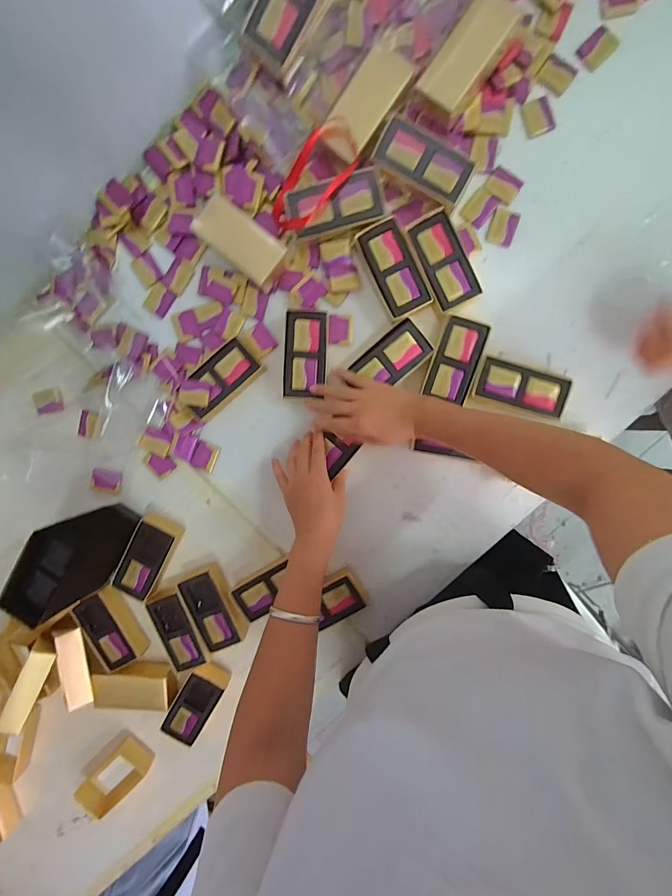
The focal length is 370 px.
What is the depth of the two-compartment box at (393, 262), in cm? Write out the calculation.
Edge pixels: (373, 224), (413, 311)
Physical span ~ 12.1 cm
Span in the image = sqrt((413 - 373)**2 + (311 - 224)**2) = 96 px
Distance from the camera = focal length * physical span / span in the image = 370 * 12.1 / 96 = 46.6 cm
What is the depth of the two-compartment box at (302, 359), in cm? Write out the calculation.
Edge pixels: (307, 311), (303, 398)
Physical span ~ 11.5 cm
Span in the image = sqrt((307 - 303)**2 + (398 - 311)**2) = 87 px
Distance from the camera = focal length * physical span / span in the image = 370 * 11.5 / 87 = 48.9 cm
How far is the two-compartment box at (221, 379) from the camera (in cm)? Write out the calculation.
Edge pixels: (189, 409), (250, 353)
Physical span ~ 11.2 cm
Span in the image = sqrt((250 - 189)**2 + (409 - 353)**2) = 83 px
Distance from the camera = focal length * physical span / span in the image = 370 * 11.2 / 83 = 49.9 cm
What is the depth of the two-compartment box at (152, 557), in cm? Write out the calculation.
Edge pixels: (165, 518), (127, 595)
Physical span ~ 12.5 cm
Span in the image = sqrt((165 - 127)**2 + (595 - 518)**2) = 86 px
Distance from the camera = focal length * physical span / span in the image = 370 * 12.5 / 86 = 53.8 cm
